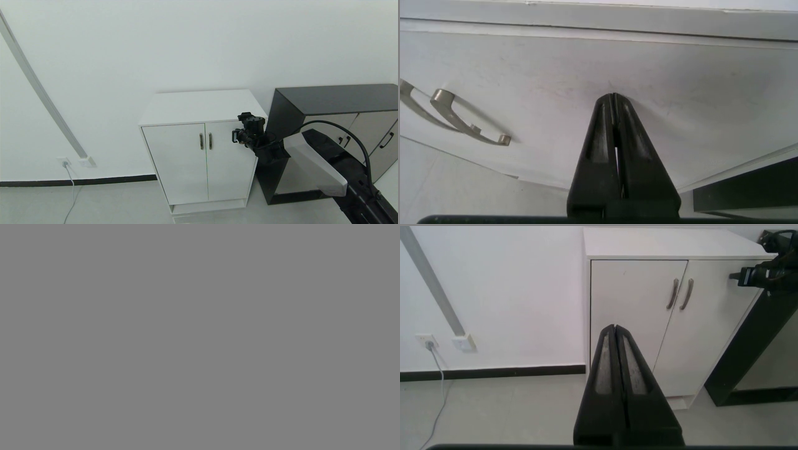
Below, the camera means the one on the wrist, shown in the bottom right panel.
camera depth of the cabinet near (636, 319) = 27.6 inches.
the spot at pixel (460, 429) z-depth = 41.9 inches.
sensor-to-spot at pixel (498, 395) distance = 47.2 inches.
farther-by the spot at pixel (507, 406) vs the spot at pixel (411, 277) = 11.6 inches.
measured depth of the spot at pixel (527, 427) = 42.5 inches.
